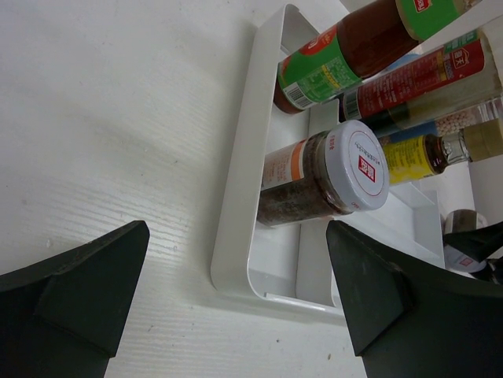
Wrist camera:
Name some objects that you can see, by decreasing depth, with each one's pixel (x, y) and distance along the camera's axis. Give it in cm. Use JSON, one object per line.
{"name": "white plastic storage tray", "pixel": [289, 266], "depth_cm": 27.2}
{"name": "bottle with yellow label", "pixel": [420, 157], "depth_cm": 26.0}
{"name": "bottle with red label", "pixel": [466, 72], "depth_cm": 25.0}
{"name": "bottle with red label", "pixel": [368, 39], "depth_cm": 22.8}
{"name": "brown sauce bottle", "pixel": [372, 37], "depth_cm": 22.6}

